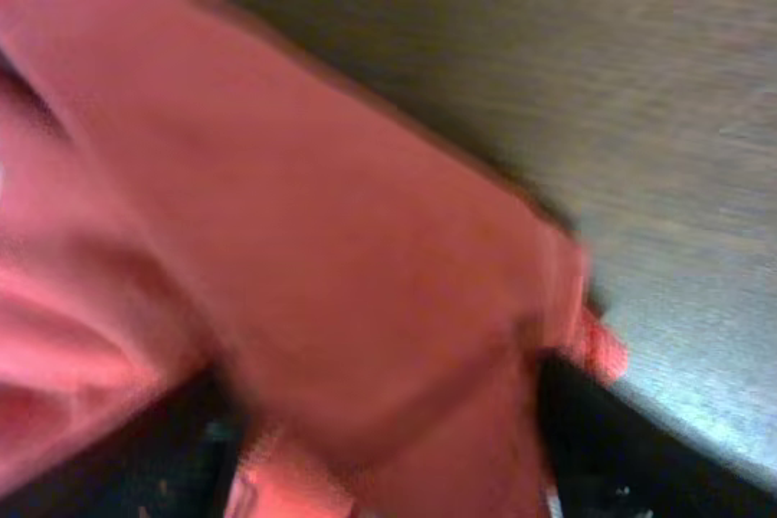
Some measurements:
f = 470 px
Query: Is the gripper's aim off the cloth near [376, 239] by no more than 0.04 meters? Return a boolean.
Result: True
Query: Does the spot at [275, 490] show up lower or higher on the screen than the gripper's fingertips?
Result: Lower
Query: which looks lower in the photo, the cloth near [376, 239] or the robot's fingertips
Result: The robot's fingertips
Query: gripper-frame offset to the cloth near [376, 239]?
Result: Left: 0.004 meters; up: 0.026 meters; forward: 0.037 meters
